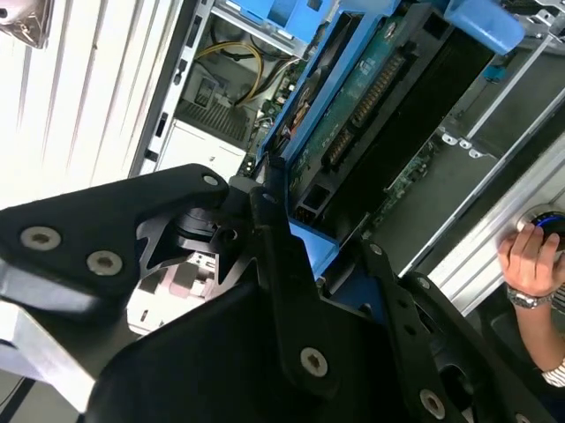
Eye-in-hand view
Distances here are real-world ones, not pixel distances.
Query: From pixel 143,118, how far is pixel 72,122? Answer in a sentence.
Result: The straight-line distance between pixel 143,118 and pixel 72,122 is 25.7 centimeters.
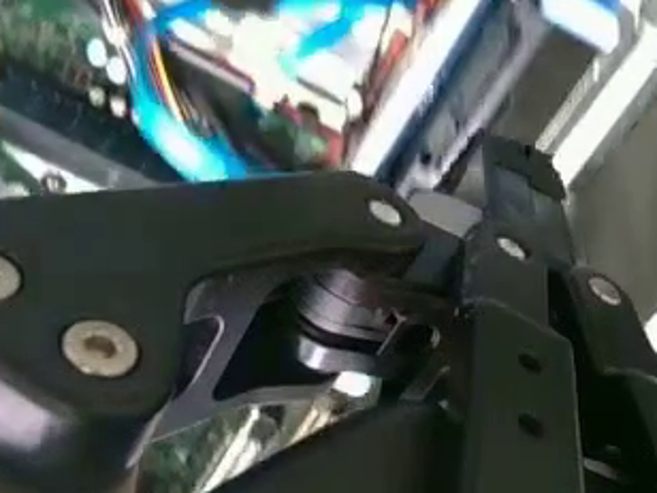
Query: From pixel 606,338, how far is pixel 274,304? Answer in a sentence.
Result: The straight-line distance between pixel 606,338 and pixel 274,304 is 4.5 centimeters.
